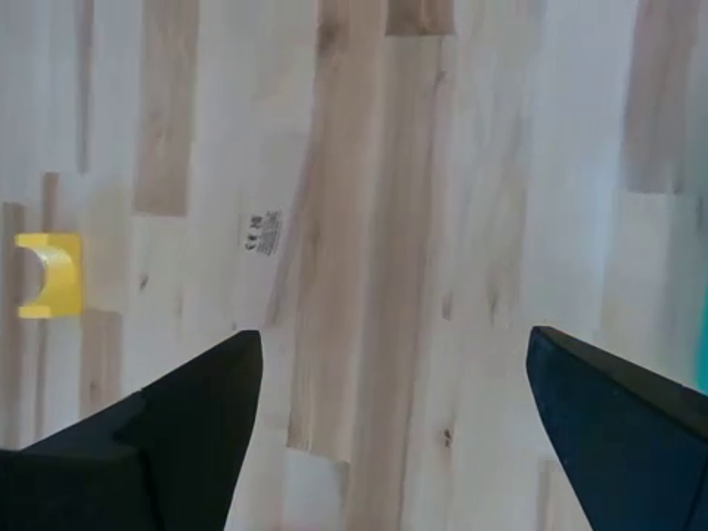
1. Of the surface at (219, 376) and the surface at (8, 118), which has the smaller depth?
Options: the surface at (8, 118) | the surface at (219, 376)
the surface at (219, 376)
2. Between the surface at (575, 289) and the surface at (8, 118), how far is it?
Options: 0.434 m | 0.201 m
0.434 m
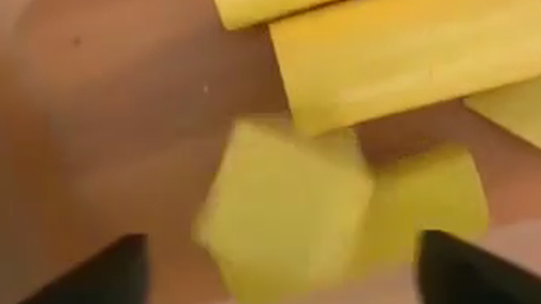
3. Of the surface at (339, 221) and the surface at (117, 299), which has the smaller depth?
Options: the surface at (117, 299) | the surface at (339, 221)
the surface at (117, 299)
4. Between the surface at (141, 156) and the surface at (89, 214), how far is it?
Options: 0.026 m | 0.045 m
0.026 m
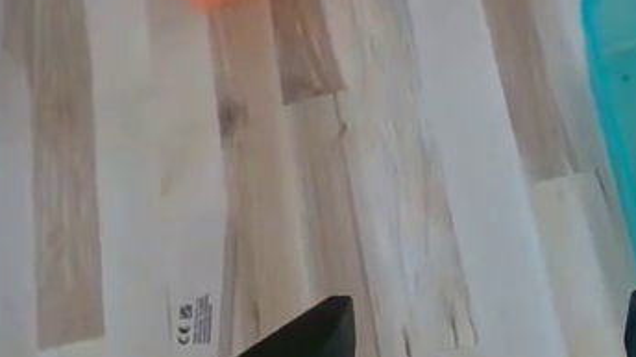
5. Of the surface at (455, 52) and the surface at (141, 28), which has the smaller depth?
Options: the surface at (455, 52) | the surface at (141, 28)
the surface at (455, 52)
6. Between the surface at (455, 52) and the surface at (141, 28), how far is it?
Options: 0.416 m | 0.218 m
0.218 m
